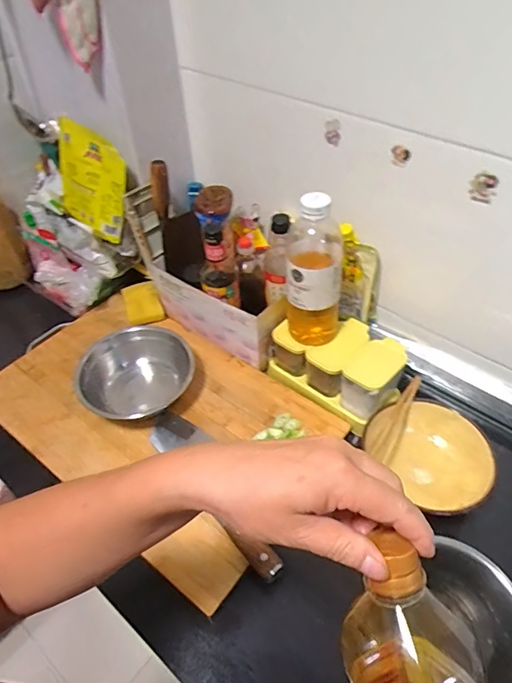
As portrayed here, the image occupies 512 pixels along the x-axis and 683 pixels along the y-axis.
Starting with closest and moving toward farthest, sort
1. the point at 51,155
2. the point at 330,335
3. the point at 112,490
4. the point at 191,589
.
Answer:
the point at 112,490
the point at 191,589
the point at 330,335
the point at 51,155

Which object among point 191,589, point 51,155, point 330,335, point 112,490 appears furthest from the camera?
point 51,155

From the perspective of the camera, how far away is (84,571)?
0.994 ft

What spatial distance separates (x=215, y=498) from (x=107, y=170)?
2.111ft

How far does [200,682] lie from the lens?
53.0 centimetres

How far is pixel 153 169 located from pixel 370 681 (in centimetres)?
68.5

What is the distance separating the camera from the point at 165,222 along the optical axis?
31.35 inches

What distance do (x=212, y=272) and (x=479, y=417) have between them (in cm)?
49.2

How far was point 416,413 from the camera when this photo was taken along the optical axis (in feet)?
2.256

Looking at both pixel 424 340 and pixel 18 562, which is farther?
pixel 424 340

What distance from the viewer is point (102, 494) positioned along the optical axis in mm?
291

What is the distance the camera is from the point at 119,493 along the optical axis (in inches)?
11.16

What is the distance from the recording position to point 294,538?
252mm

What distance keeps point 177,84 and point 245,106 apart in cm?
11.6

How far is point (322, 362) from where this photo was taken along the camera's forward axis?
0.706m

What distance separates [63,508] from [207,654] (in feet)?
1.209

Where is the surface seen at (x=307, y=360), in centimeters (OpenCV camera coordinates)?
(8.2, 3.0, 71.5)

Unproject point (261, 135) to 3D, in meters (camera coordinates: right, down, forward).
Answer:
(0.010, -0.369, 0.828)

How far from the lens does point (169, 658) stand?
544 millimetres

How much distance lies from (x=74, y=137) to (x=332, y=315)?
19.15 inches

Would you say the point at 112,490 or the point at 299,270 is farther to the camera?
the point at 299,270

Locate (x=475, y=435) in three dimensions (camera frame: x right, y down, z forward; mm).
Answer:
(308, 133, 635)
